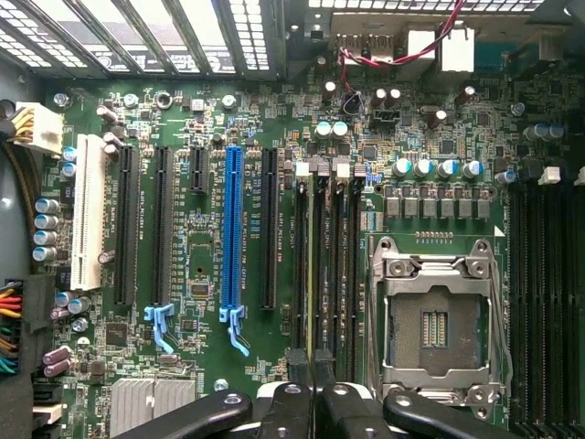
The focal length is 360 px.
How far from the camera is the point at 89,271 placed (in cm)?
19.9

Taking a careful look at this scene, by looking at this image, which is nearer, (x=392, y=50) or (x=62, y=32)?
(x=62, y=32)

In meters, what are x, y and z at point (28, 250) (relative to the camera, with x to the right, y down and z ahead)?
(-0.155, 0.016, 0.210)

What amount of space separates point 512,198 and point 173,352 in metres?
0.217

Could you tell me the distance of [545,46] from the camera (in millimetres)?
191

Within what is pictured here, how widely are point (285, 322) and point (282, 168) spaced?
0.089 metres

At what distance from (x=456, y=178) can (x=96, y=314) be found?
226 mm

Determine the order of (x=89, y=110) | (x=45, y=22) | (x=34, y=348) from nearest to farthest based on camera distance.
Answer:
(x=45, y=22)
(x=34, y=348)
(x=89, y=110)

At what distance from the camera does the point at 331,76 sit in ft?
0.702

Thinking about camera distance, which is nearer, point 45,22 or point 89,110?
point 45,22

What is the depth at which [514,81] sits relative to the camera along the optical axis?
214 mm

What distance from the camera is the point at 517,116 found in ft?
0.699

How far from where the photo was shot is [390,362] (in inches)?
7.99

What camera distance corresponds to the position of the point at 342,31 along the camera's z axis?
19.4 cm

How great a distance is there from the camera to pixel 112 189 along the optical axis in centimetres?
21.2

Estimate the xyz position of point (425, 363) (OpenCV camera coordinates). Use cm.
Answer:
(7.6, 7.9, 20.3)

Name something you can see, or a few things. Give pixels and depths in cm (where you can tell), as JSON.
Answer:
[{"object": "motherboard", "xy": [201, 265], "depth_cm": 21.0}, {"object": "ram", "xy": [311, 274]}]

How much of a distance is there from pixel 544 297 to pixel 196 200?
21.1cm
